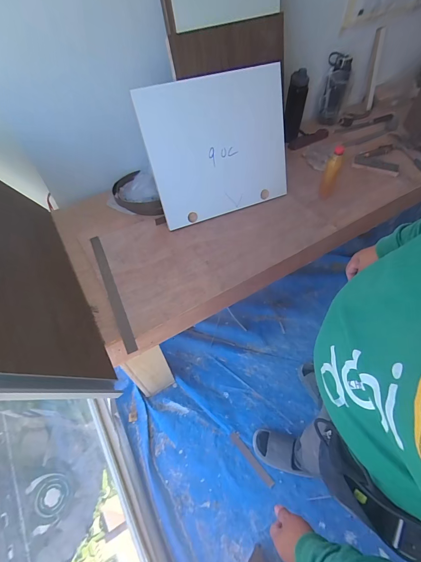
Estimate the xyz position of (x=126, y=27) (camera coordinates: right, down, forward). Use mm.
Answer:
(-241, -735, 878)

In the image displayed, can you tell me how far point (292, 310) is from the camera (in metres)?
1.521

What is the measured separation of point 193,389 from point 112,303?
0.675m

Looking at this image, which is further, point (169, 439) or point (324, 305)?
point (324, 305)

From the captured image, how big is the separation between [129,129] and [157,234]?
613mm

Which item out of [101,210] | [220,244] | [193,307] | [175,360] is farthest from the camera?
[175,360]

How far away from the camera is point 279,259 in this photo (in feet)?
2.978

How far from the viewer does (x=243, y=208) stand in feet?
3.434

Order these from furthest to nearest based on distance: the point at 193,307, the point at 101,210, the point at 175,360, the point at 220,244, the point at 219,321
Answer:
the point at 219,321 > the point at 175,360 > the point at 101,210 > the point at 220,244 > the point at 193,307

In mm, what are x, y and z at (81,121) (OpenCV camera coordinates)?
(-532, -659, 1250)

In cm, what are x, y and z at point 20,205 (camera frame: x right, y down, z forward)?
(-59.7, -23.3, 95.0)

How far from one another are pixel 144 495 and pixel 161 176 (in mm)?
1152

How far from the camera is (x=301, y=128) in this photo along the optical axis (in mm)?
1265

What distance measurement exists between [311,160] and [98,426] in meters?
1.358

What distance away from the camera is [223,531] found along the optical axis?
100.8cm

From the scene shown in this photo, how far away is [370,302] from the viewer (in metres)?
0.307

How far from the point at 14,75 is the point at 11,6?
220mm

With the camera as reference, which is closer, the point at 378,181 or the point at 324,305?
the point at 378,181

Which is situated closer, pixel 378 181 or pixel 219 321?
pixel 378 181

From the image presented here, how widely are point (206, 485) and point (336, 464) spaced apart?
854 millimetres

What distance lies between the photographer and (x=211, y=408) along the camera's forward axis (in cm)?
124.8

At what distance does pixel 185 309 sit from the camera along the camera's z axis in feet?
2.745

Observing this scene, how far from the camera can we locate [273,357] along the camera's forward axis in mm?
1372
